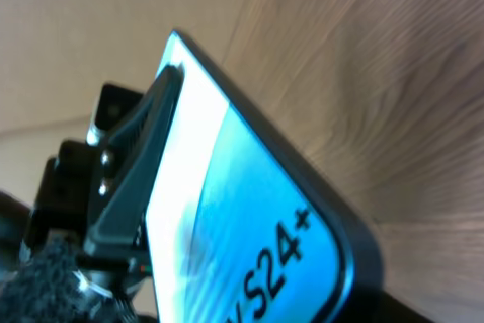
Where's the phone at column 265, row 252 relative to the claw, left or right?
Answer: Right
